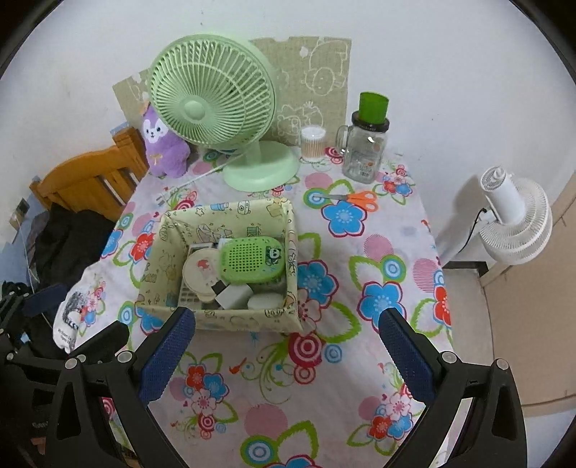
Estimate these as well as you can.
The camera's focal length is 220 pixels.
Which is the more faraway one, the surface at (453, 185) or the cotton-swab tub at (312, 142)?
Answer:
surface at (453, 185)
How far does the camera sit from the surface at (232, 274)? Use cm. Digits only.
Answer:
28.7
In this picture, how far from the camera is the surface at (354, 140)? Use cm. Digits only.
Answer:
37.0
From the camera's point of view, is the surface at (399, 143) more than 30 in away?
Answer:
No.
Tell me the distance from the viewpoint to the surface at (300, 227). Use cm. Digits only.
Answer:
39.0
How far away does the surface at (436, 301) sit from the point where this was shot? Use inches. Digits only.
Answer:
11.6
